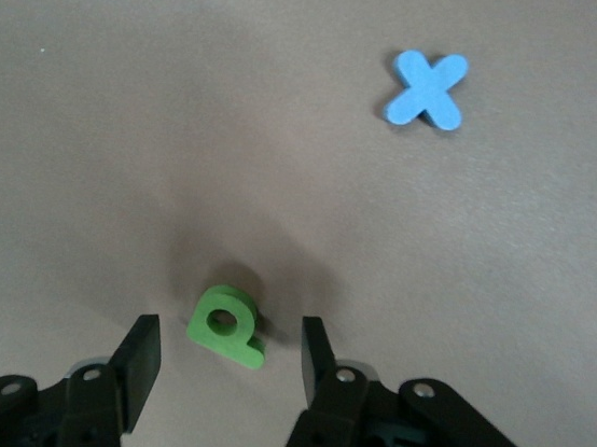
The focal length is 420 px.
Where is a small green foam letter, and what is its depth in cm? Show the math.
Position in the image: (232, 339)
Edge pixels: (221, 353), (247, 296)
Apparent size = √((247 - 221)² + (353 - 296)²) = 63 px
Real size ≈ 2.5 cm
Depth = focal length × real size / apparent size = 420 × 2.5 / 63 = 16.7 cm
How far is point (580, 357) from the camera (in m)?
0.15
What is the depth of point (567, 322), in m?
0.15
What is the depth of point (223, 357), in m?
0.17
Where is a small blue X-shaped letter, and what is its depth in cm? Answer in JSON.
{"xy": [428, 82], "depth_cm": 13.4}
